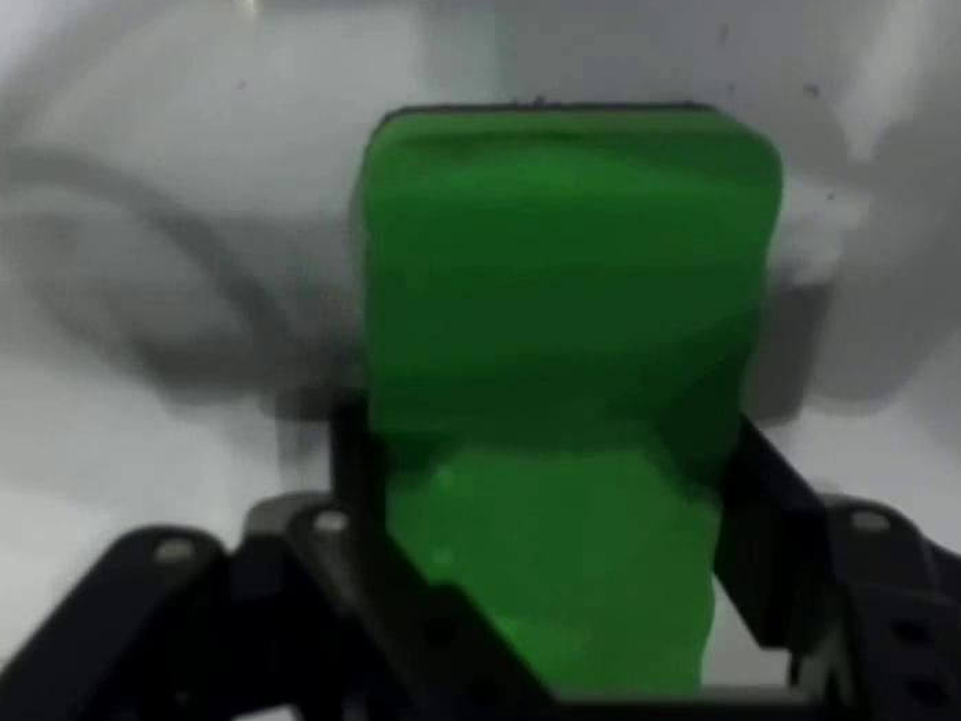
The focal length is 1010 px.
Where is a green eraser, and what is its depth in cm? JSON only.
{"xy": [564, 224], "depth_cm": 13.2}
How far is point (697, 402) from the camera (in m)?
0.143
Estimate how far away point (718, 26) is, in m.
0.153
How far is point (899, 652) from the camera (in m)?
0.093
